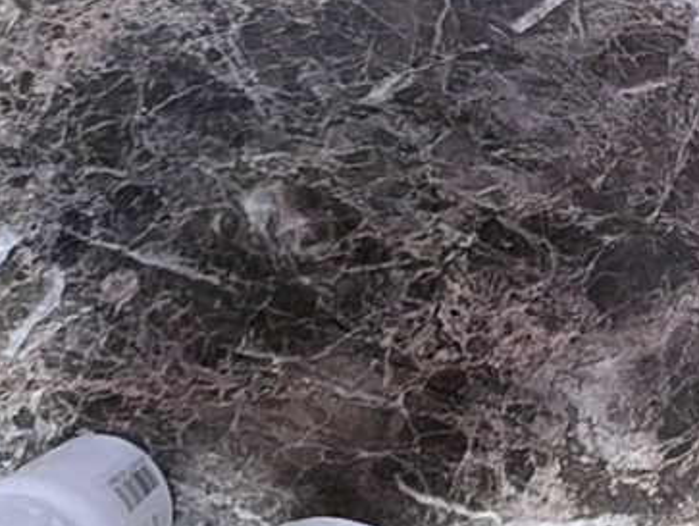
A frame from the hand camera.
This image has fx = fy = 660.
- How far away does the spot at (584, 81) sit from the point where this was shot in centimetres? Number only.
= 14.4
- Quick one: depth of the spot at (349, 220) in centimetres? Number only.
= 14.1
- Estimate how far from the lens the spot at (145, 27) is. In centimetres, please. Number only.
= 14.0
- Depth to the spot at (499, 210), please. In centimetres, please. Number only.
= 14.2
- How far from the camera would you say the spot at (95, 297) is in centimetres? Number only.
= 13.8
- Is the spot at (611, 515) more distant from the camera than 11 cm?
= Yes
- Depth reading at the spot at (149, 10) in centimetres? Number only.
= 14.0
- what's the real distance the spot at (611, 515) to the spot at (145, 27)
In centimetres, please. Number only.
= 15.8
